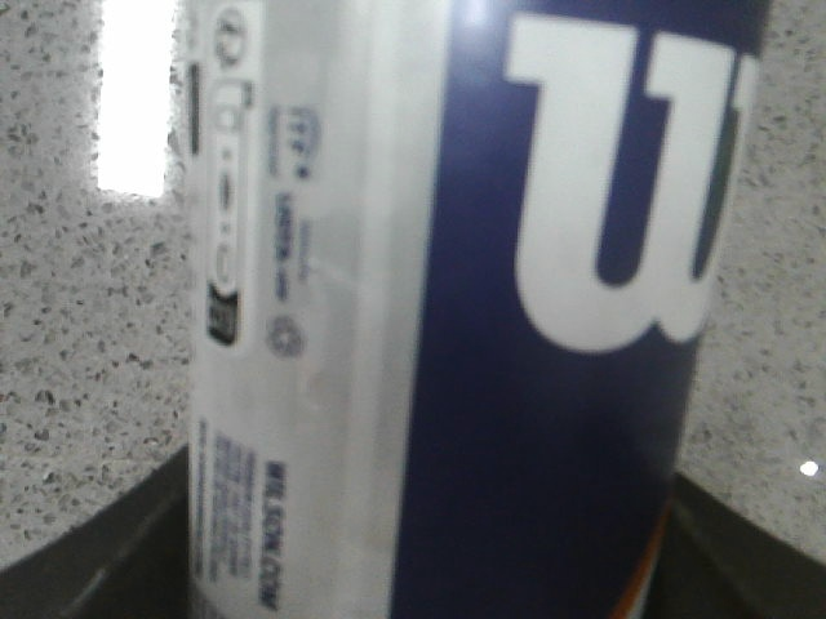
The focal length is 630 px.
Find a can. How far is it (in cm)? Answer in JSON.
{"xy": [439, 324], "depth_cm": 6.8}
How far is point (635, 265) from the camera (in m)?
0.070
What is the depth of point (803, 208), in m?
0.186
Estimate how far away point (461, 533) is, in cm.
7.5
